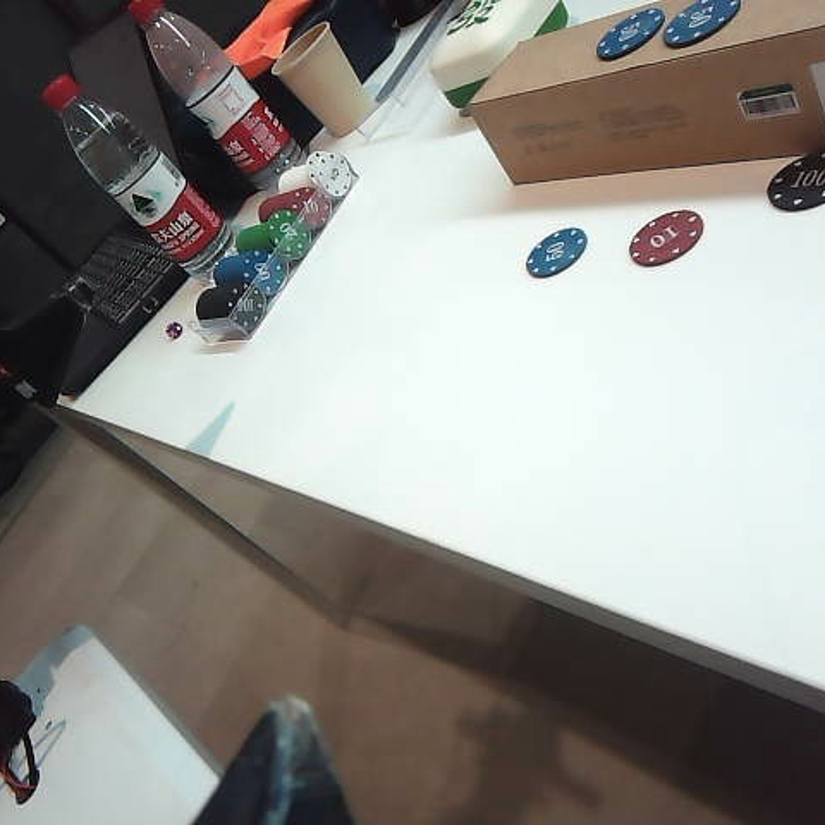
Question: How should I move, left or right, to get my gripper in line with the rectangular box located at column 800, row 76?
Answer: right

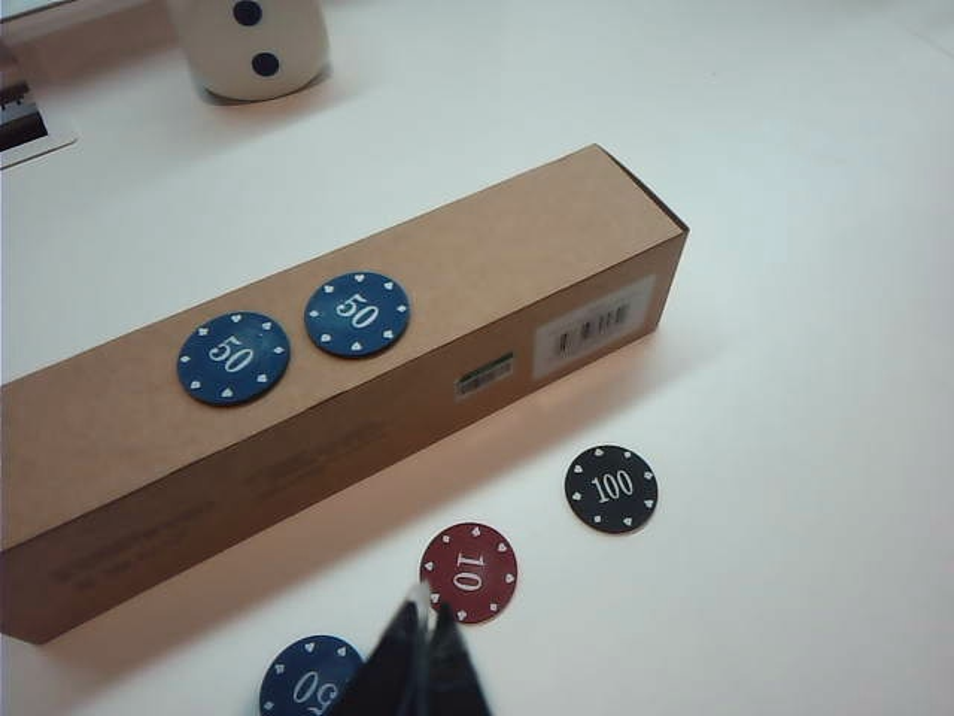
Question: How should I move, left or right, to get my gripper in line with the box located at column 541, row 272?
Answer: right

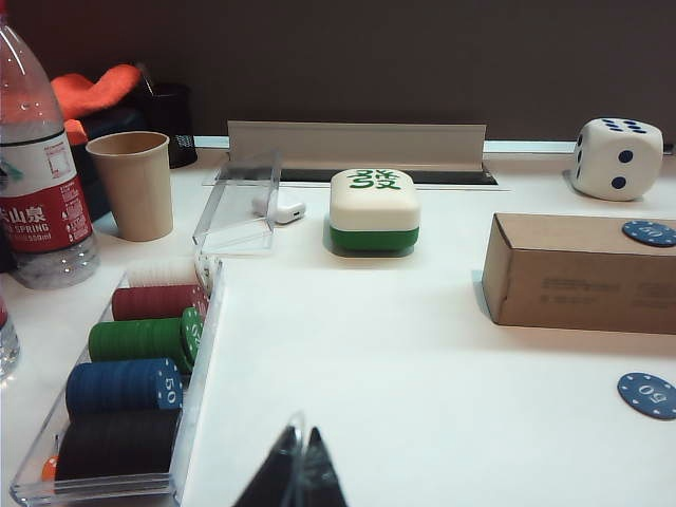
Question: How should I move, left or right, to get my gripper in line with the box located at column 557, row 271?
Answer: right

